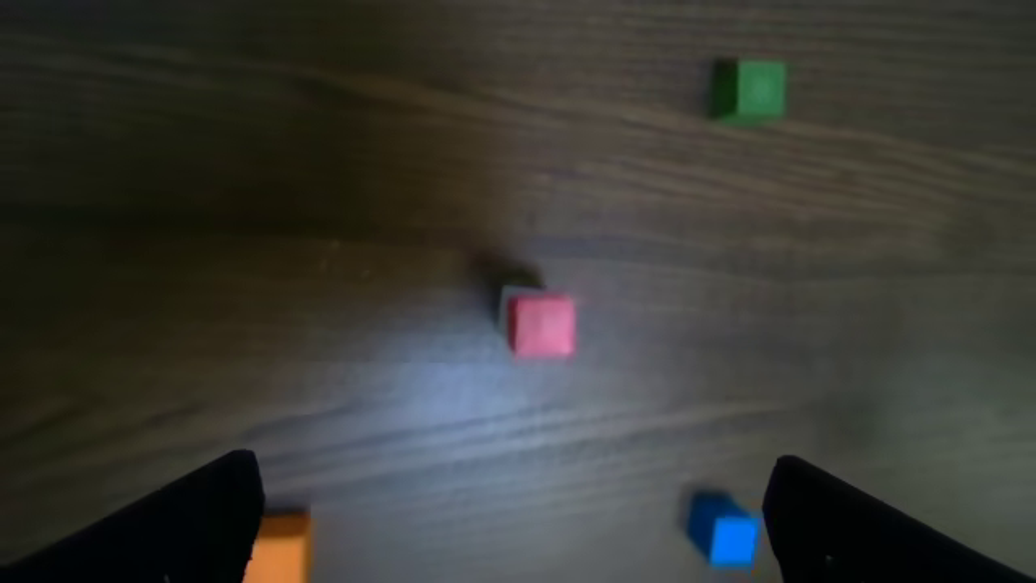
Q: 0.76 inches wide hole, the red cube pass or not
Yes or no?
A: no
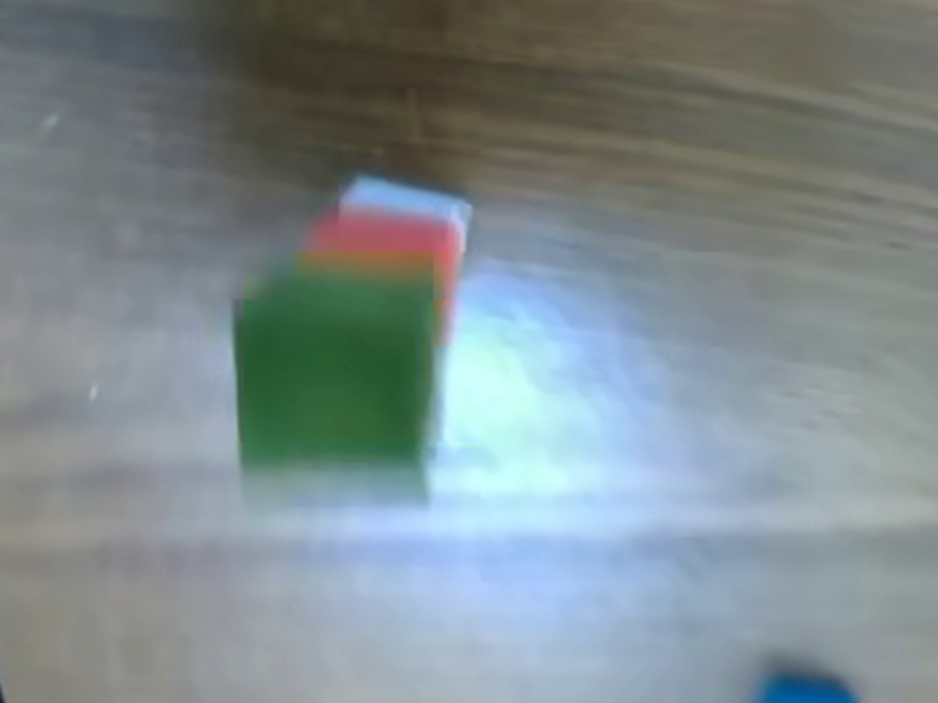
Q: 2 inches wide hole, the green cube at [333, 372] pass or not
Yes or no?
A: yes
